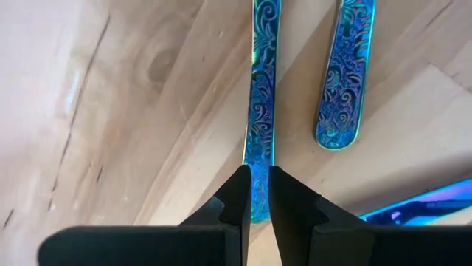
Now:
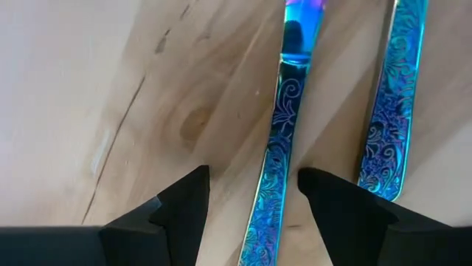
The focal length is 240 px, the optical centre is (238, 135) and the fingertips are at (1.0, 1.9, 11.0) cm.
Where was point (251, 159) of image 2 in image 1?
[218, 101]
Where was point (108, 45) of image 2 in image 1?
out of view
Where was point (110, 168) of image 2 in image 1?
[83, 109]
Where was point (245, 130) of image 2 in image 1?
[210, 73]
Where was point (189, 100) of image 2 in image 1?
[155, 41]
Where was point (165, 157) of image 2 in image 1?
[135, 98]
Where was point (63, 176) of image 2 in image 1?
[37, 118]
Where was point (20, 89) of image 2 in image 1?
out of view
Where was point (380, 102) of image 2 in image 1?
[337, 45]
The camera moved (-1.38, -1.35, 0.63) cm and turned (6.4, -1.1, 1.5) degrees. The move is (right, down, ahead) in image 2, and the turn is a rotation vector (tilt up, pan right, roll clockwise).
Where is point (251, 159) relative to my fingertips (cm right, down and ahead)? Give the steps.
In image 1: (218, 101)
Lens distortion: small
Corrected for the turn = (218, 101) rotated by (-6.4, 1.1, -1.5) degrees = (222, 129)
Parallax in y = 129 - 159 = -30 px
Pixels from centre = 129 - 135 = -6 px
Depth = (focal length · move down - pixels from centre · move ahead) / parallax = (240 · (-1.35) - (-6) · 0.63) / (-30) = (-324 - (-3.78)) / (-30) = -320.22 / (-30) = 10.7 cm
Right of the camera = (x - centre x) · depth / focal length = (251 - 238) · 10.7 / 240 = 0.6 cm
Down from the camera = (y - centre y) · depth / focal length = (159 - 135) · 10.7 / 240 = 1.1 cm
Offset = (right, down, depth) - fingertips = (0.6, 1.1, 10.7) - (1.0, 1.9, 11.0) = (-0.4, -0.8, -0.3) cm
Between the fingers? yes
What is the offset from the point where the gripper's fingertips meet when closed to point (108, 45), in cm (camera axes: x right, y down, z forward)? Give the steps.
In image 1: out of view, so can't triangulate
Depth by eye ≈ 9.6 cm
Right of the camera = (x - centre x) · depth / focal length = (108 - 238) · 9.6 / 240 = -5.2 cm
Down from the camera = (y - centre y) · depth / focal length = (45 - 135) · 9.6 / 240 = -3.6 cm
Offset = (right, down, depth) - fingertips = (-5.2, -3.6, 9.6) - (1.0, 1.9, 11.0) = (-6.2, -5.5, -1.4) cm
Between the fingers? no
